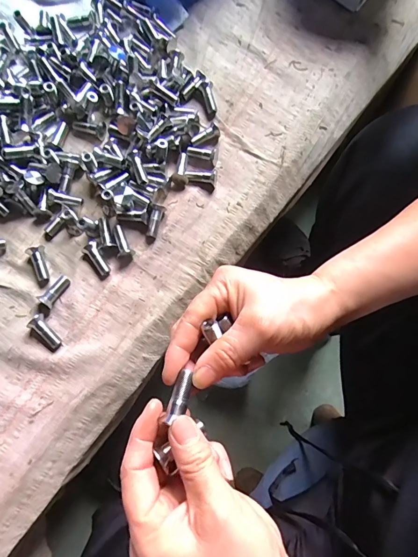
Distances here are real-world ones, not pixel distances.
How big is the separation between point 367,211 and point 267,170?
14.0cm

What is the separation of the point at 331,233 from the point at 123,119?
260mm

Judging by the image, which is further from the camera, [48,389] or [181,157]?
[181,157]

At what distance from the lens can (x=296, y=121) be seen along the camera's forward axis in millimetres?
445

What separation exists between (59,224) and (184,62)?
0.252 m

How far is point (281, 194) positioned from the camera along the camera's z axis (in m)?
0.443

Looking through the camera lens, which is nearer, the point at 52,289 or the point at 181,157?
the point at 52,289

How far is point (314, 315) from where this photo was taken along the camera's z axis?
0.236 meters

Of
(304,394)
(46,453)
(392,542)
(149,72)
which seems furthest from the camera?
(304,394)

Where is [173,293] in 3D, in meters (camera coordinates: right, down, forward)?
(-0.037, 0.015, 0.385)

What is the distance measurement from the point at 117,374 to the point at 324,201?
0.286 metres

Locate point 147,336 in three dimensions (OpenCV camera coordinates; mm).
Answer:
(-63, 59, 376)

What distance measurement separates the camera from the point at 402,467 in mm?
308

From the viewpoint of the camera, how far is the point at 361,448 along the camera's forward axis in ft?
1.283

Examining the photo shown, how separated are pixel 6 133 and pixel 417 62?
617mm

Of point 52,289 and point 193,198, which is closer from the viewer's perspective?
point 52,289

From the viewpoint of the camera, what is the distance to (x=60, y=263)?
1.275 ft

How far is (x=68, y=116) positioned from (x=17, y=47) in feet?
0.369

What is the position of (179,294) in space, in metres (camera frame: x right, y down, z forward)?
(-0.031, 0.017, 0.387)

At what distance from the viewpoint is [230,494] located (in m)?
0.201

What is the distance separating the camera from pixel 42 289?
0.382 m

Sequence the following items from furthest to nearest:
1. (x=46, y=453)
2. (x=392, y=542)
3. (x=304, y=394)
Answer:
(x=304, y=394) → (x=46, y=453) → (x=392, y=542)

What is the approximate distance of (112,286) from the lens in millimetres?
386
